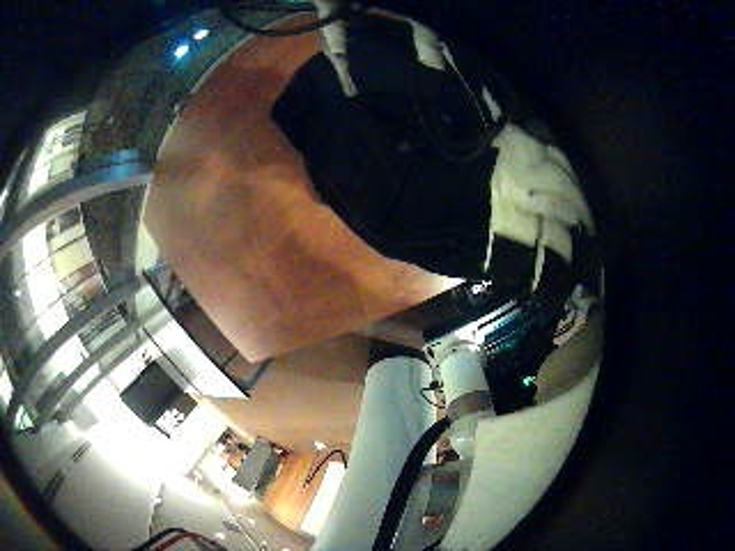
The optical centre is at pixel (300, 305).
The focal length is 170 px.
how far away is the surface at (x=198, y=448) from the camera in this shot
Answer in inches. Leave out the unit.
190.9

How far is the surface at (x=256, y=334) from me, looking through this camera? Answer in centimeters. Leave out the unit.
43.4

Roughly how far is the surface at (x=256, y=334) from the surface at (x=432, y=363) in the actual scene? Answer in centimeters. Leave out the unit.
43.4

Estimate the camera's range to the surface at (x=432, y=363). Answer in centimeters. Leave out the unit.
31.5

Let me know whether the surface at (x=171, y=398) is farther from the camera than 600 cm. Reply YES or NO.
NO

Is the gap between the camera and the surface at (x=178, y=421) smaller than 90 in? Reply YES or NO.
NO

